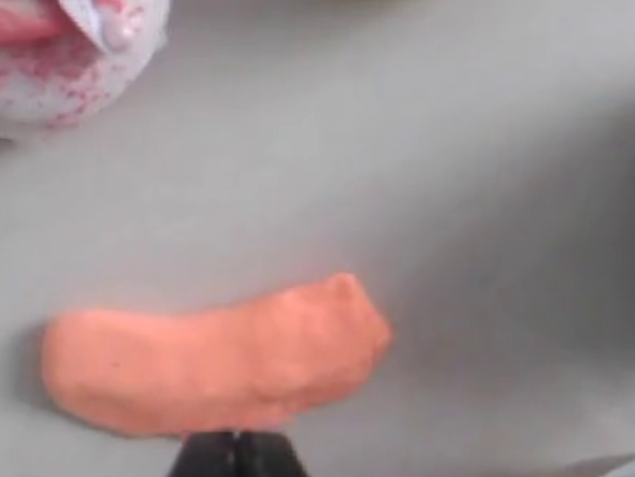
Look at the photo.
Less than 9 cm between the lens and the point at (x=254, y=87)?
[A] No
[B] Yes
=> [A]
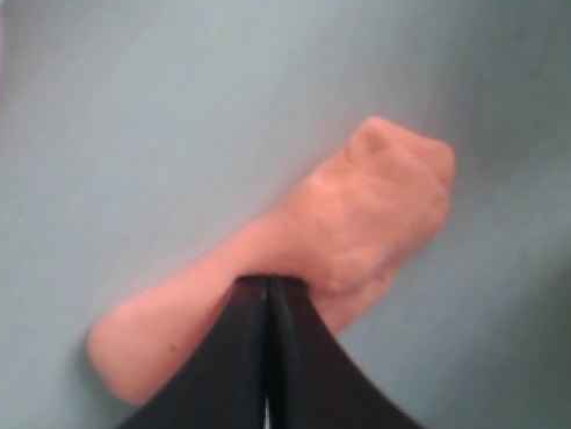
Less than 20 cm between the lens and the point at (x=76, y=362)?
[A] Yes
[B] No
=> [A]
